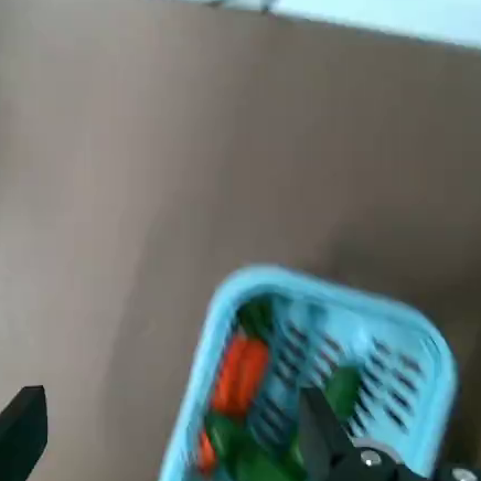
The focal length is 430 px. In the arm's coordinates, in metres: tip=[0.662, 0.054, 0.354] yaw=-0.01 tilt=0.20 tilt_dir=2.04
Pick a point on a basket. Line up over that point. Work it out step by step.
Basket: pixel (409, 376)
Spot straight below the gripper: (212, 322)
Gap right in the image: about 0.173 m
Gap up in the image: about -0.055 m
Image right, in the arm's axes = (cos(yaw), sin(yaw)) = (cos(-0.01), sin(-0.01)) = (1.000, -0.010)
Image up, in the arm's axes = (-sin(yaw), cos(yaw)) = (0.010, 1.000)
Move = gap right * image right + gap up * image up = 0.173 * (1.000, -0.010) + (-0.055) * (0.010, 1.000) = (0.172, -0.057) m
Goal = tip + move = (0.662, 0.054) + (0.172, -0.057) = (0.834, -0.003) m
Distance to move = sqrt(0.172^2 + (-0.057)^2) = 0.181 m
Already lined up (within 0.02 m)? 0.181 >= 0.02, so no
